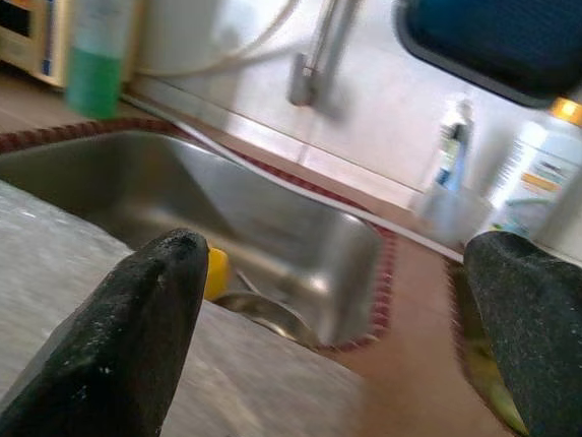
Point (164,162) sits 62 centimetres from the camera.
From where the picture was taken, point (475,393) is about 31 centimetres away.
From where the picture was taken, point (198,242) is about 10 centimetres away.
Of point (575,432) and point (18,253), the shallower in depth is point (575,432).
